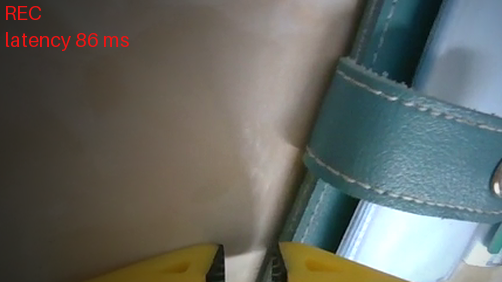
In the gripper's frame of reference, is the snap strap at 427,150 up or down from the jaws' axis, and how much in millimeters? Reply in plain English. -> To line the gripper up with the snap strap at 427,150 in its own frame, it must move 29 mm up.
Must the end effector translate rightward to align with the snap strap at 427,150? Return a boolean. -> true
